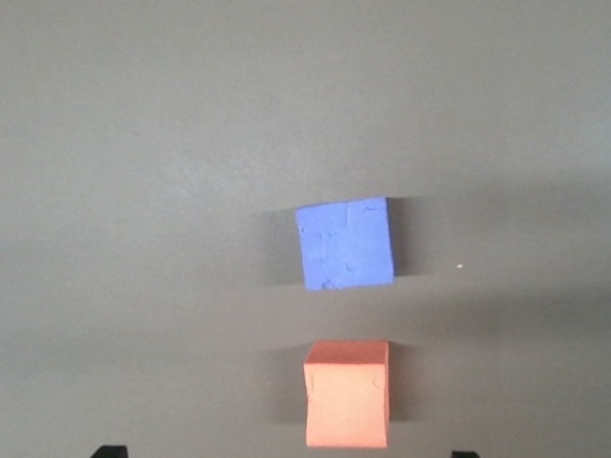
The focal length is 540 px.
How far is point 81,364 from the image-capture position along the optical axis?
0.476m

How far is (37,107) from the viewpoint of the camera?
0.463 m

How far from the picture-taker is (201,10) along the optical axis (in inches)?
17.12

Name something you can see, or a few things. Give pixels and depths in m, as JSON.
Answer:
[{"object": "orange block", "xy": [348, 394], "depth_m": 0.375}, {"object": "purple-blue cube", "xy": [346, 244], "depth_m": 0.370}]

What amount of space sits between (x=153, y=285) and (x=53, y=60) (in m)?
0.198

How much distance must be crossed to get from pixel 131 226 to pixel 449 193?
0.259 m

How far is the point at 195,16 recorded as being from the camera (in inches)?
17.17

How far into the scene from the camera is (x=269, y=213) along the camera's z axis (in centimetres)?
43.8

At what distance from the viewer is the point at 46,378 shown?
483mm

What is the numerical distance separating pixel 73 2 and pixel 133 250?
20.1 centimetres

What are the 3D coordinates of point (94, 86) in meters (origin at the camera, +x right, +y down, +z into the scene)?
(-0.170, -0.114, 0.454)

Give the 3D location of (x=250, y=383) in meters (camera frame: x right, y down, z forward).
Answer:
(-0.047, 0.131, 0.453)

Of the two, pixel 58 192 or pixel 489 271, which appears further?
pixel 58 192

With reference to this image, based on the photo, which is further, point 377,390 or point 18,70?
point 18,70

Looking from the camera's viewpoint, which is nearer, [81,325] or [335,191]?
[335,191]

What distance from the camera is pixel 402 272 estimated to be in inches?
16.74

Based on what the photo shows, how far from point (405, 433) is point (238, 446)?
0.144 metres

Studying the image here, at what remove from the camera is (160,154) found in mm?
449
